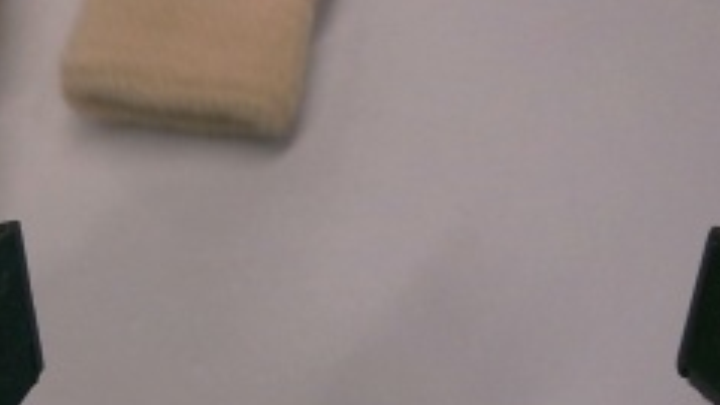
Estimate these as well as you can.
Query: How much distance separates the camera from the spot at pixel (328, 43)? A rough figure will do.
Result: 9 inches
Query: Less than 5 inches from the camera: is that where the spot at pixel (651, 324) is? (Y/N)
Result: N
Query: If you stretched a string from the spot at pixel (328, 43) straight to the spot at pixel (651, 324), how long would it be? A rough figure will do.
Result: 5 inches
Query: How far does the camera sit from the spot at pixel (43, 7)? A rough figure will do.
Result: 10 inches
